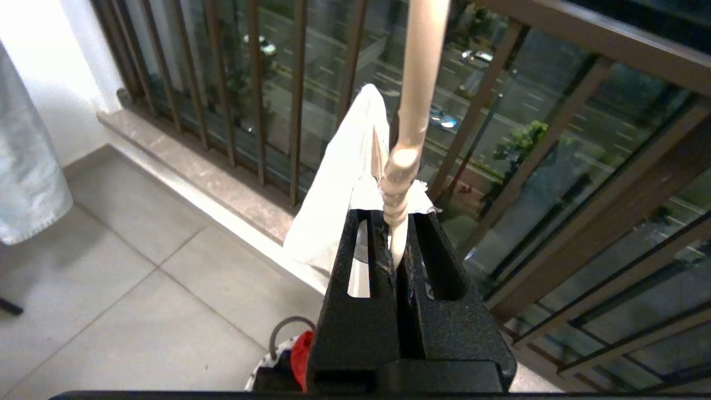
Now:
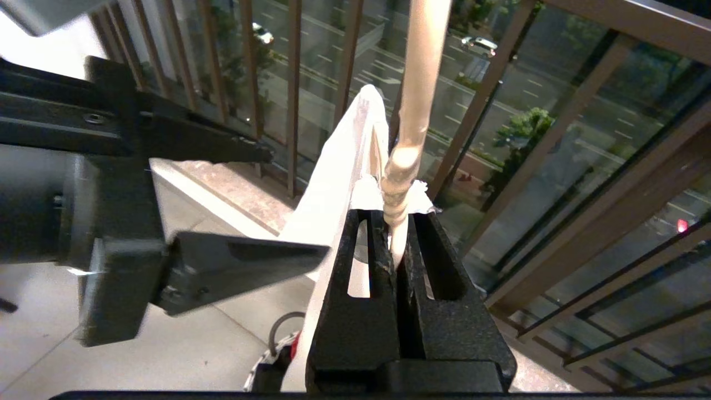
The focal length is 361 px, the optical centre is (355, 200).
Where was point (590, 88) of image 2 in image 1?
[579, 99]
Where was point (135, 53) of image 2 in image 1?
[144, 64]
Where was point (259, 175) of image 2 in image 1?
[262, 184]
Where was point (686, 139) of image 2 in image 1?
[667, 151]
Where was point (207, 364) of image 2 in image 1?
[207, 369]
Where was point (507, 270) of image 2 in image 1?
[502, 278]
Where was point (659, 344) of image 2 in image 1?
[650, 351]
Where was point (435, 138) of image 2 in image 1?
[433, 149]
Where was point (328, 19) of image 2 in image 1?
[331, 32]
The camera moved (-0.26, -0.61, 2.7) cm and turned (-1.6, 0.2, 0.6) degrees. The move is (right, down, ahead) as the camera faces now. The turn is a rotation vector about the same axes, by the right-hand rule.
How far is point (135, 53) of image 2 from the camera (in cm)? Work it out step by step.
Same point in image 1: (144, 64)
Lens distortion: small
Without the rotation = (144, 64) rotated by (1.6, -0.2, -0.6) degrees = (138, 54)
Shift in x = 138 − 135 = 3 px, too small to triangulate
Estimated depth ≈ 118.6 cm
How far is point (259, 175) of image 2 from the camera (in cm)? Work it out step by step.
Same point in image 1: (262, 184)
Lens distortion: small
Without the rotation = (262, 184) rotated by (1.6, -0.2, -0.6) degrees = (260, 175)
Shift in x = 260 − 259 = 1 px, too small to triangulate
Estimated depth ≈ 122.0 cm
